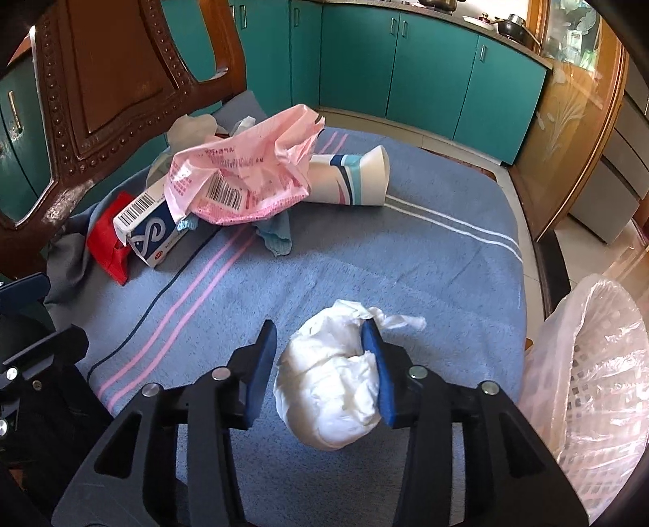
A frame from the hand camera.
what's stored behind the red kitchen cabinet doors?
The cabinet doors are teal, contents not visible
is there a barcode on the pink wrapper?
Yes, there is
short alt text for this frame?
Gripper over trash on a cloth-covered chair
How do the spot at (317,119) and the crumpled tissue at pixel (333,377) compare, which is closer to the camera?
crumpled tissue at pixel (333,377)
